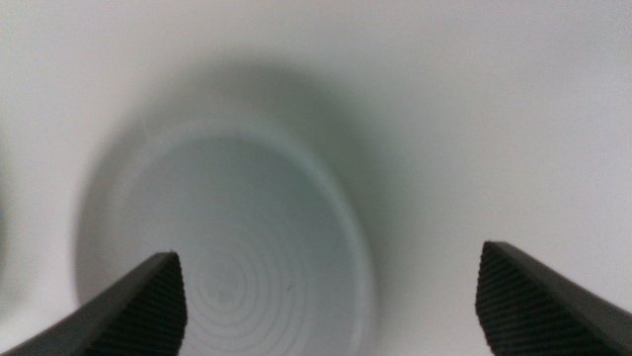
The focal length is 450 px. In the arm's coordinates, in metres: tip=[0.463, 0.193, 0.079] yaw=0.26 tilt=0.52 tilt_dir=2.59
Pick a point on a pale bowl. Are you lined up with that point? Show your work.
Pale bowl: pixel (237, 258)
Spot straight below the gripper: (402, 254)
Offset right in the picture ≈ -0.085 m
Offset up in the picture ≈ -0.006 m
Picture right, in the arm's axes = (cos(yaw), sin(yaw)) = (cos(0.26), sin(0.26)) = (0.966, 0.257)
Picture up, in the arm's axes = (-sin(yaw), cos(yaw)) = (-0.257, 0.966)
Move = offset right × picture right + offset up × picture up = -0.085 × (0.966, 0.257) + (-0.006) × (-0.257, 0.966) = (-0.081, -0.028) m
Goal = tip + move = (0.463, 0.193) + (-0.081, -0.028) = (0.382, 0.165) m
Length of the move = √((-0.081)² + (-0.028)²) = 0.086 m
Lined up (within 0.02 m)? 0.086 ≥ 0.02, so no
